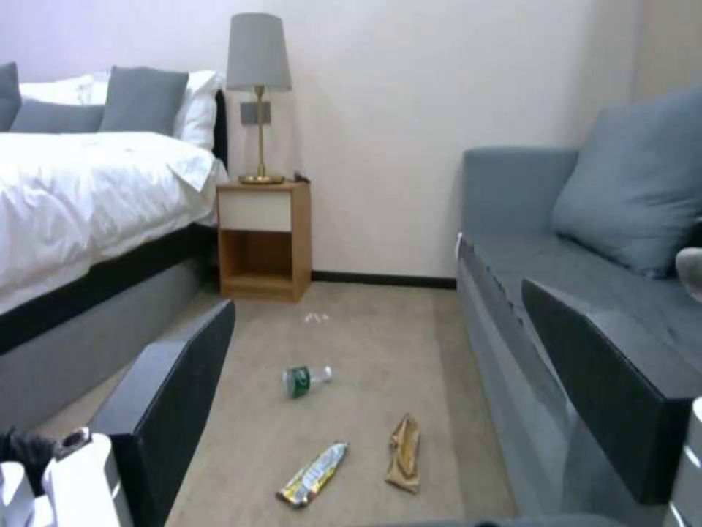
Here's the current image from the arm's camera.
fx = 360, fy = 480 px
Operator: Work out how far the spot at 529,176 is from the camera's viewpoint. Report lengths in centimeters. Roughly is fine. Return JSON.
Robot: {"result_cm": 167}
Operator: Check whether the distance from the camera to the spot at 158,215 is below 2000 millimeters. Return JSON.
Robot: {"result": true}
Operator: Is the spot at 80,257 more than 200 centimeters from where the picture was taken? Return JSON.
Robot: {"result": false}
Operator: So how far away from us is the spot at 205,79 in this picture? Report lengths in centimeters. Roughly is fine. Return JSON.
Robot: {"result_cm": 187}
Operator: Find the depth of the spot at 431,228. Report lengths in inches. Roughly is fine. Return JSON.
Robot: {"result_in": 77}
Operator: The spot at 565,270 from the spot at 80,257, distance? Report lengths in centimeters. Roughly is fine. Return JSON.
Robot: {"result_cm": 143}
